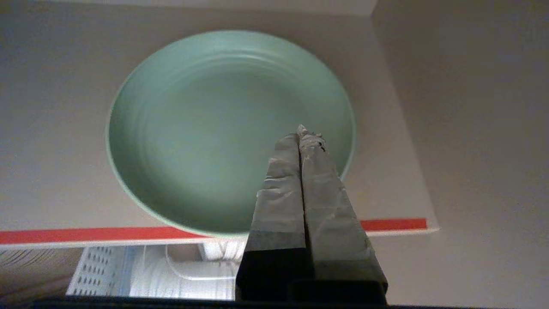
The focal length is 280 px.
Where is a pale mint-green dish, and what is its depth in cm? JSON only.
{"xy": [221, 92], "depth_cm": 27.7}
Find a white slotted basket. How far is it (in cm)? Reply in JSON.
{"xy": [96, 281], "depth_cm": 43.4}
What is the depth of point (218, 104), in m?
0.27
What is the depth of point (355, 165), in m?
0.25
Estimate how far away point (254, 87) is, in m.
0.28
